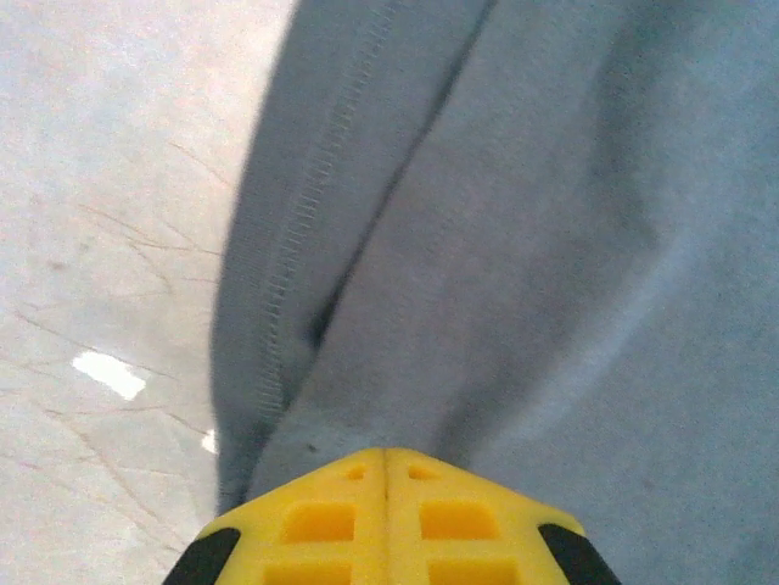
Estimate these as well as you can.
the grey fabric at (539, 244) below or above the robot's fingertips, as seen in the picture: above
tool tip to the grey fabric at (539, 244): 6.4 centimetres
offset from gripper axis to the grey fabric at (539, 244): right: 3.7 centimetres and up: 3.3 centimetres
